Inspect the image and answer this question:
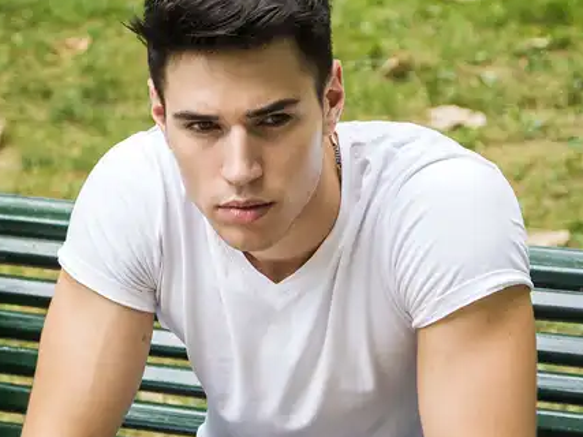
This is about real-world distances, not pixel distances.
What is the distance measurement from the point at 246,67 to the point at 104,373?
60 centimetres

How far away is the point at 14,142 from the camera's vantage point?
5.52 meters

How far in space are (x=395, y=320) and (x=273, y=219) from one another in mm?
279

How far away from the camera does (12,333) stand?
3.37 meters

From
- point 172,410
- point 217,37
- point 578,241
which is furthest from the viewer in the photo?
point 578,241

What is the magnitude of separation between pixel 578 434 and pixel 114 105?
9.77 ft

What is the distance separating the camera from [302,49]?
8.46ft

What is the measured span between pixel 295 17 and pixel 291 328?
550 mm

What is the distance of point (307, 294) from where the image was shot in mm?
2721

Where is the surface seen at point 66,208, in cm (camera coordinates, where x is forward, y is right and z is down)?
(341, -49, -2)

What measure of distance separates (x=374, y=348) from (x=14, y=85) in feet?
11.3

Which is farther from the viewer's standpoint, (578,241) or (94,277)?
(578,241)

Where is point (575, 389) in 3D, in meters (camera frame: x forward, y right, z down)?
(3.13, 0.55, 0.34)

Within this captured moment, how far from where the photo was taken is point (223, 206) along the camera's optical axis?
2.60 meters

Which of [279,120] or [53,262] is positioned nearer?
[279,120]

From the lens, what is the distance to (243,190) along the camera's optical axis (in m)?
2.57

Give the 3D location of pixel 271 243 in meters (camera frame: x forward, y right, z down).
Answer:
(2.63, -0.03, 0.04)

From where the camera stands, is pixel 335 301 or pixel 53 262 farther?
pixel 53 262

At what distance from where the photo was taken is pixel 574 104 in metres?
5.50

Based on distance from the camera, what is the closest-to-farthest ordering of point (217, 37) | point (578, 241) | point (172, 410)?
point (217, 37)
point (172, 410)
point (578, 241)

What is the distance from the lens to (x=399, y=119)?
535 centimetres

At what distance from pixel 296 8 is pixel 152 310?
628 millimetres

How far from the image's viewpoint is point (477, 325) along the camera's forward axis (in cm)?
253
